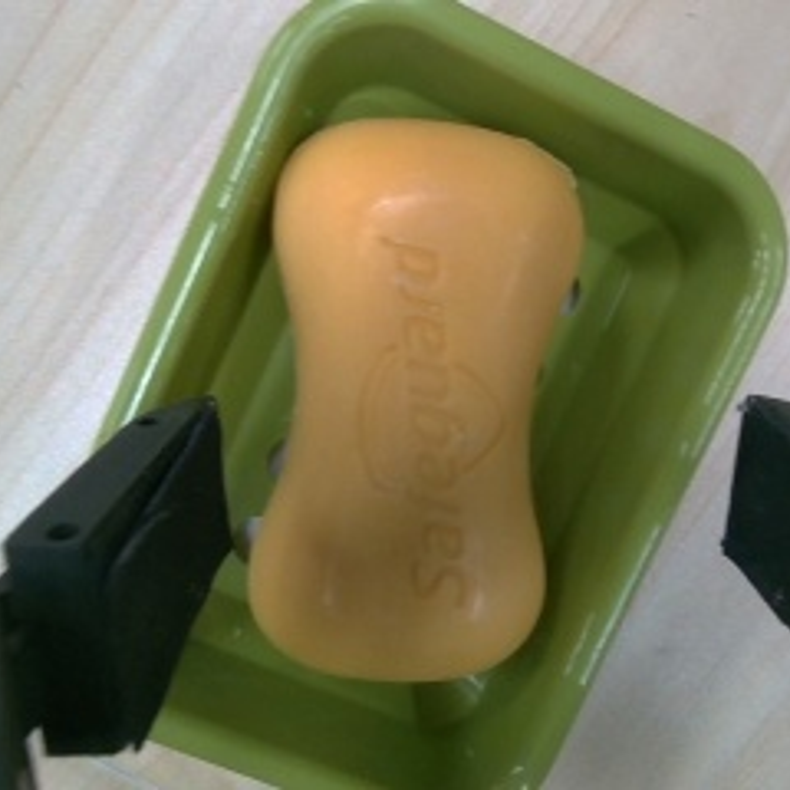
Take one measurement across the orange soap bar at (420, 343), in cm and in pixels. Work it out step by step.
Physical span ≈ 8.6 cm
Endpoints: (396, 678), (436, 123)
Apparent span = √((436 - 396)² + (678 - 123)²) = 556 px
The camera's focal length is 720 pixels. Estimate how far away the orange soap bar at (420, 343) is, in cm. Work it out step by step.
Distance = focal length × physical span / apparent span = 720 × 8.6 / 556 = 11.1 cm
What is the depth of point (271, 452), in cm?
13.9
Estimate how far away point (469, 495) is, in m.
0.108
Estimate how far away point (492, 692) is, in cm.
13.3
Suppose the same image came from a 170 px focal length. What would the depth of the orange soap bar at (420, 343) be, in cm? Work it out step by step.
Distance = focal length × physical span / apparent span = 170 × 8.6 / 556 = 2.6 cm
